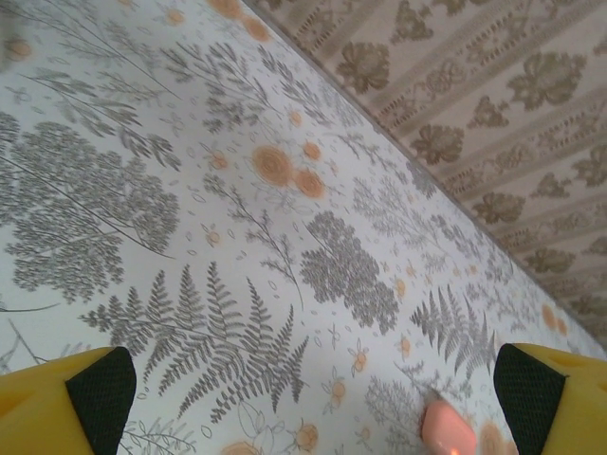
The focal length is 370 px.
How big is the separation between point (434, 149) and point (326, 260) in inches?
10.31

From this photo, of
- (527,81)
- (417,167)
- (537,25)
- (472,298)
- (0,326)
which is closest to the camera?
(0,326)

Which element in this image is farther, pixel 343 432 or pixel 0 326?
pixel 343 432

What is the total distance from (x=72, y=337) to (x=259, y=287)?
4.93 inches

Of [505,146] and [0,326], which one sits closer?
[0,326]

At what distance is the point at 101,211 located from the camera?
23.5cm

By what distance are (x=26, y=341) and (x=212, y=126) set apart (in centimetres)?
19.9

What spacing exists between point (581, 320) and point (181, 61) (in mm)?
772

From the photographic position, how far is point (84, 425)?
0.253 feet

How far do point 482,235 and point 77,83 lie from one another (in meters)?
0.503

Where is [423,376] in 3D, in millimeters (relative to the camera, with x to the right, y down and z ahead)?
(114, 145, 359)

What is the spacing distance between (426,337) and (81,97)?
36.9cm

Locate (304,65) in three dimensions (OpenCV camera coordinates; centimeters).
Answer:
(-0.2, -18.2, 41.2)

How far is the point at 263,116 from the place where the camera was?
348 mm

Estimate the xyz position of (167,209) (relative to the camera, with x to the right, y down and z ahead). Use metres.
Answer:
(-0.099, -0.014, 0.262)

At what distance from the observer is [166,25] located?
1.037 ft

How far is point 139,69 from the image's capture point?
286 mm

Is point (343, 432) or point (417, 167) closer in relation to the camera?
point (343, 432)

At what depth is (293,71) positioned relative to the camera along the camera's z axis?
1.303 feet

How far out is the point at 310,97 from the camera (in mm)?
399

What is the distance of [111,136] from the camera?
0.840 feet

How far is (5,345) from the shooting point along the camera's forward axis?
0.615 ft

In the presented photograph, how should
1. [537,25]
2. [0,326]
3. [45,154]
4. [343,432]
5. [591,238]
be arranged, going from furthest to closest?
[591,238], [537,25], [343,432], [45,154], [0,326]
